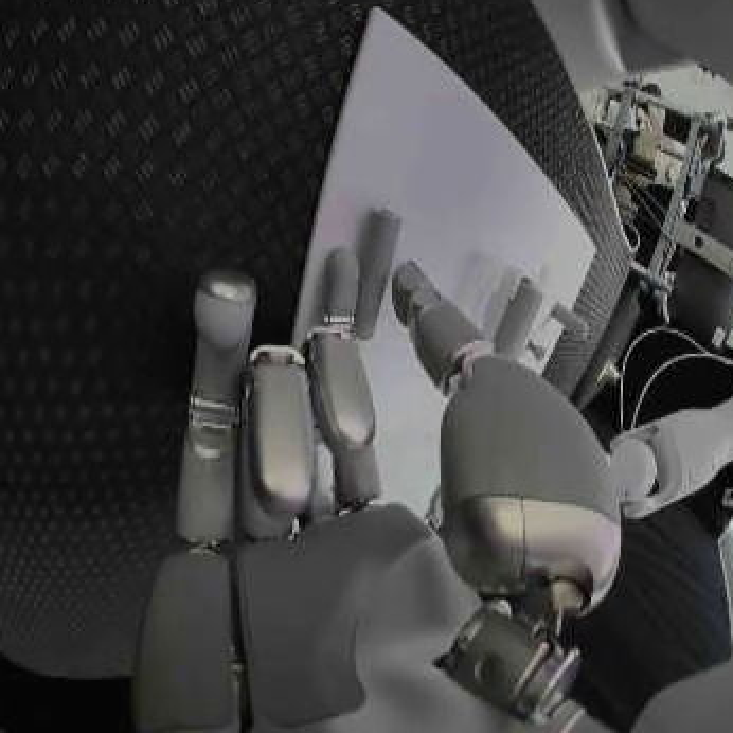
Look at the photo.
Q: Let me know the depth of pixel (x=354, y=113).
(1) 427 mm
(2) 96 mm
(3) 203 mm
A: 2
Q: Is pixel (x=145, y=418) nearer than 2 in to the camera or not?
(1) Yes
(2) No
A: 2
